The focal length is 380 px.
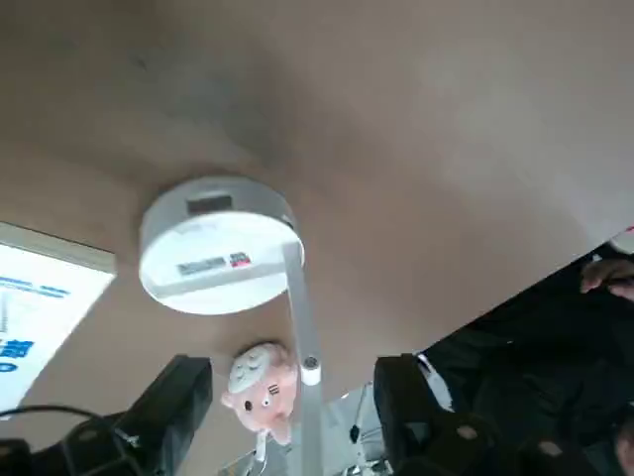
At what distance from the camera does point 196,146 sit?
0.780ft

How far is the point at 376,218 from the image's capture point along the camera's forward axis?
33.8 centimetres

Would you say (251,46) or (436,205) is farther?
(436,205)

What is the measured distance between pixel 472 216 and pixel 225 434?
0.559m

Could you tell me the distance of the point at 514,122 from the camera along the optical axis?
297mm

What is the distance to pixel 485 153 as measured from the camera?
314 millimetres

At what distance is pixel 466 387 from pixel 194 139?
0.887 m

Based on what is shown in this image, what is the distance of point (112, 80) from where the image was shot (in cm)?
19.7

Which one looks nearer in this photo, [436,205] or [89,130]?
[89,130]

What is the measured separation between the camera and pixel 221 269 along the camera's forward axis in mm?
276

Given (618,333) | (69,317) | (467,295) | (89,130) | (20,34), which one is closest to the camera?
(20,34)

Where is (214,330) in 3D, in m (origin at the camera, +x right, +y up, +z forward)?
(-0.112, -0.094, 0.406)

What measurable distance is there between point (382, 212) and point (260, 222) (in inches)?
4.96

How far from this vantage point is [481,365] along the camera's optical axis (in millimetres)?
885

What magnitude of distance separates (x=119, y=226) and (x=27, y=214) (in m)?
0.053

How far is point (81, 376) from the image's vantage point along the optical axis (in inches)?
15.75

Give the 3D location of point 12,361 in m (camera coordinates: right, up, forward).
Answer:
(-0.261, -0.101, 0.323)

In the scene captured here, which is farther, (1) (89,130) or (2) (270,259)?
(2) (270,259)

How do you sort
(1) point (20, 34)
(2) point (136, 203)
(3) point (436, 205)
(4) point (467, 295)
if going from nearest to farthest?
(1) point (20, 34), (2) point (136, 203), (3) point (436, 205), (4) point (467, 295)

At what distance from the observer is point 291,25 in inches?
7.90

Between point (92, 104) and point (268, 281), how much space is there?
0.539 feet

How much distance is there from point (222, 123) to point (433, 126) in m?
0.149

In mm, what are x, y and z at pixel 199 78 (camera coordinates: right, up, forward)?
(-66, 89, 208)
